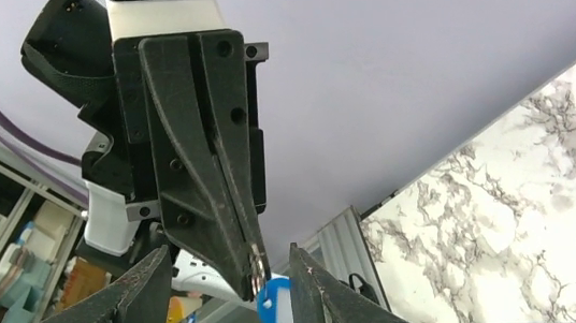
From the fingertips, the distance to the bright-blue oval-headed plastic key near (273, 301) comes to 0.9 inches.
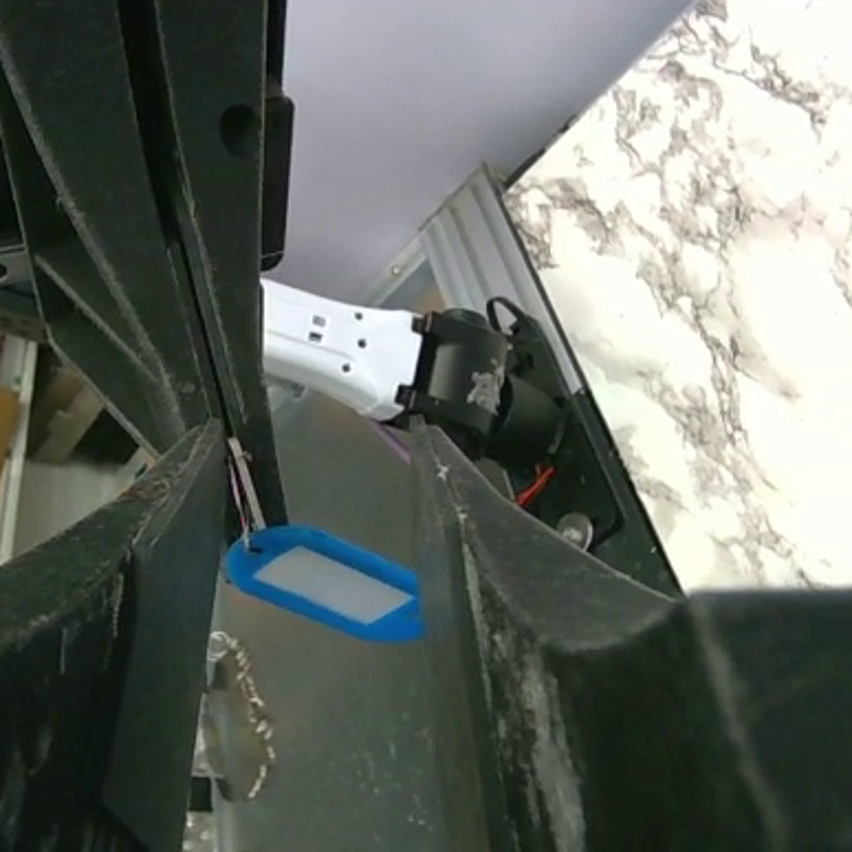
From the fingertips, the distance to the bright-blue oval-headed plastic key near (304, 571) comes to 0.9 inches.
